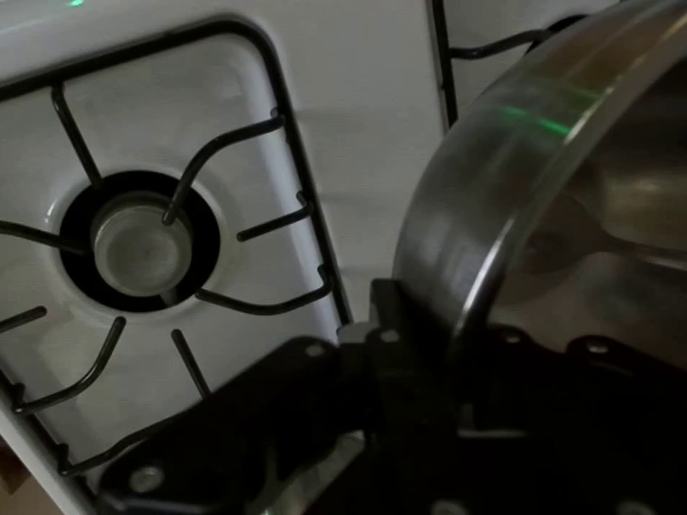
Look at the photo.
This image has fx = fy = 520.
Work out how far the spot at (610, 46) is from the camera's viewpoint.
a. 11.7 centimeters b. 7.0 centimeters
a.
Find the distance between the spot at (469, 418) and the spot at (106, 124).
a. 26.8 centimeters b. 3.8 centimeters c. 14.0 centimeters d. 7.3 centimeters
a.
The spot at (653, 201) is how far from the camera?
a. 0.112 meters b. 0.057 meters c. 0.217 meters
c.
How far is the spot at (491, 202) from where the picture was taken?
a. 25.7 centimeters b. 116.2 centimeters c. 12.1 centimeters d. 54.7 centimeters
c.
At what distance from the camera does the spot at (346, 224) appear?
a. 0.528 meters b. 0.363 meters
b.
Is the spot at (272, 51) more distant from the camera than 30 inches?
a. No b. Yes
a.
